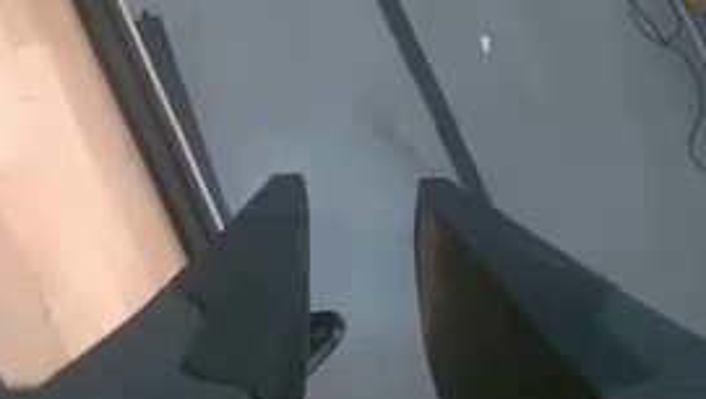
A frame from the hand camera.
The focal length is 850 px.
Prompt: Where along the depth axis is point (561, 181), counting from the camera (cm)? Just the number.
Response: 237

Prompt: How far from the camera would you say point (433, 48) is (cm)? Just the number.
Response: 212

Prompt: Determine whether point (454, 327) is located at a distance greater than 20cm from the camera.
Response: no

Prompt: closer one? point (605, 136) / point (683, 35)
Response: point (605, 136)

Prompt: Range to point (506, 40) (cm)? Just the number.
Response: 233

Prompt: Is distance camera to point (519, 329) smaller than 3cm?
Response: no

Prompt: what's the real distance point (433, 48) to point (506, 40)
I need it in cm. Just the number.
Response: 31

